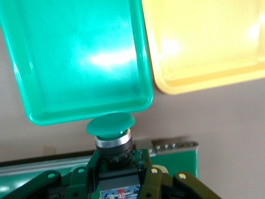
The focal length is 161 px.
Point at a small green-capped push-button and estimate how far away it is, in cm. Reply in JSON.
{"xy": [111, 125], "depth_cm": 13.2}
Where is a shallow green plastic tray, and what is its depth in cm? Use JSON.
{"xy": [82, 62], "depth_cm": 31.9}
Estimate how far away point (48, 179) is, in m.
0.104
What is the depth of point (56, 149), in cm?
35.4
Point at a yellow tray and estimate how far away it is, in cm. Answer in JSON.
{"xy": [206, 45], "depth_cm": 32.1}
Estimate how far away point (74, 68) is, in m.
0.321
